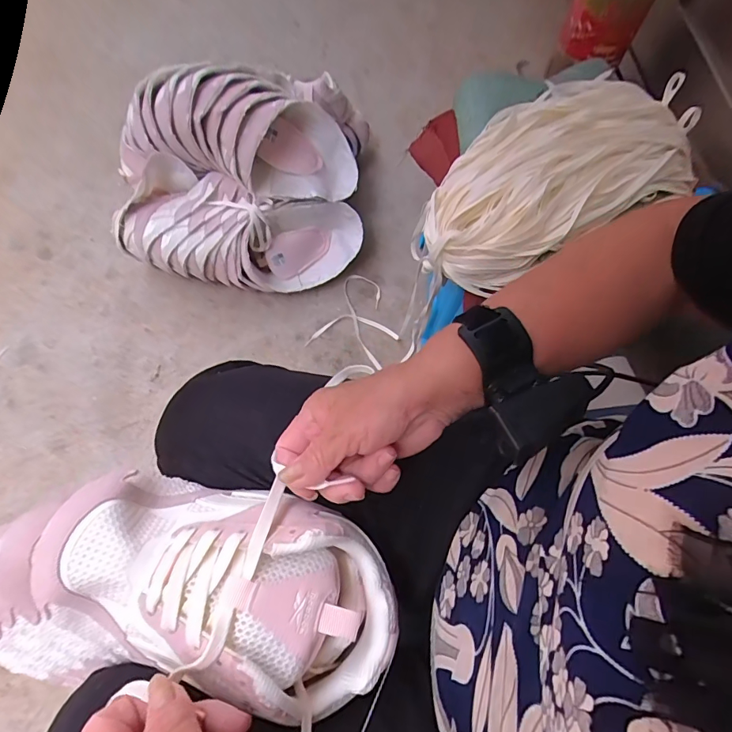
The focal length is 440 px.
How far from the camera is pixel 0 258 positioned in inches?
33.94

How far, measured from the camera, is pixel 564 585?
8.68 inches

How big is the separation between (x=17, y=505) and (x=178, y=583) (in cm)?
64.7

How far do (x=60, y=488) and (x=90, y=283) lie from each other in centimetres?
38.1

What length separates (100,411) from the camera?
0.766 metres

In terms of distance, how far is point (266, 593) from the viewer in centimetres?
25.8

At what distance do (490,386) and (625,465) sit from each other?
0.086 meters

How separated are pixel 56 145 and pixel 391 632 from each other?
1160 millimetres

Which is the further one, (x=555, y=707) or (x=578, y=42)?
(x=578, y=42)

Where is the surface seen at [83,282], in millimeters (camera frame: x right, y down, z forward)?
(-542, -160, 845)

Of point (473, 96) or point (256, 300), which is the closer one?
point (473, 96)

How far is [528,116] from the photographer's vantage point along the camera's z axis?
55.8 centimetres

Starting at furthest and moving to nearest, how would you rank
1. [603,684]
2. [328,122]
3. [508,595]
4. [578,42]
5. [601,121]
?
[578,42]
[328,122]
[601,121]
[508,595]
[603,684]

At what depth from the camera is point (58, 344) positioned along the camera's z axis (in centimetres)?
80.5

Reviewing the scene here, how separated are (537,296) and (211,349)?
66.9 cm

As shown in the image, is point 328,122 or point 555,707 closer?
point 555,707

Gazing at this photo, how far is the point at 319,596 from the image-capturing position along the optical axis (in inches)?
10.40

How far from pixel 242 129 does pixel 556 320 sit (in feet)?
1.936

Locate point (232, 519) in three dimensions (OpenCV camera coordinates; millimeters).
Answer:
(-85, 98, 282)

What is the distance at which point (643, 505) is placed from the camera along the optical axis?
196 millimetres

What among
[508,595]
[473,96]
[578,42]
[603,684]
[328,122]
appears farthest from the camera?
[578,42]

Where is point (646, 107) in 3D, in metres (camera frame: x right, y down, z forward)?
(0.355, -0.328, 0.558)

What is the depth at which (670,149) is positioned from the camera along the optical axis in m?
0.541
